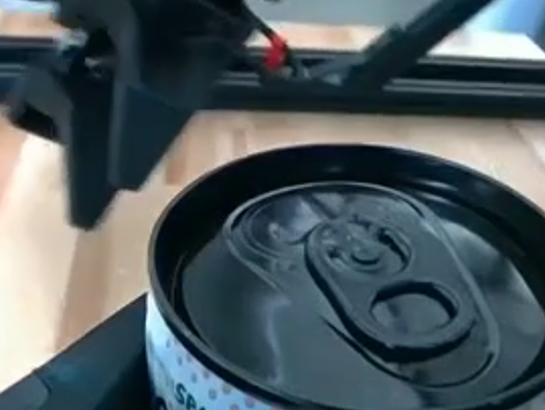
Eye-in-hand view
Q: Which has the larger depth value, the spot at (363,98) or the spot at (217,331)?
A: spot at (363,98)
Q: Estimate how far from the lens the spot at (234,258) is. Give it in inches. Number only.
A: 3.5
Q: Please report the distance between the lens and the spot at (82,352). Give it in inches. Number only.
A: 3.2
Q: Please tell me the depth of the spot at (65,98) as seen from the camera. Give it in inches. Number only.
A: 11.0
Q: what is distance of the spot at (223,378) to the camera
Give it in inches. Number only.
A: 2.8
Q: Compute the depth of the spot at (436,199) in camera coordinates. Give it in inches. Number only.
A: 3.9
